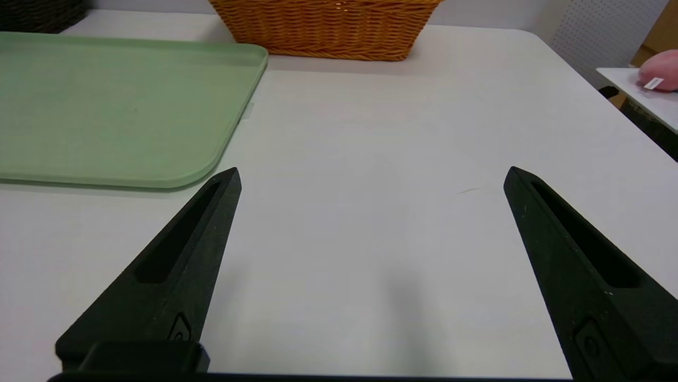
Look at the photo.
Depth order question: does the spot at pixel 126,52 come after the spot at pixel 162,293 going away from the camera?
yes
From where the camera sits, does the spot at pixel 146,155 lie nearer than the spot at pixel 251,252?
no
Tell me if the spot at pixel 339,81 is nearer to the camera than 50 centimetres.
yes
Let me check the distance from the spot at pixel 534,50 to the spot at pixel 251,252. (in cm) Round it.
48 centimetres
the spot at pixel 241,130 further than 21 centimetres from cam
yes
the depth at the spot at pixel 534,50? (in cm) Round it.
48 centimetres
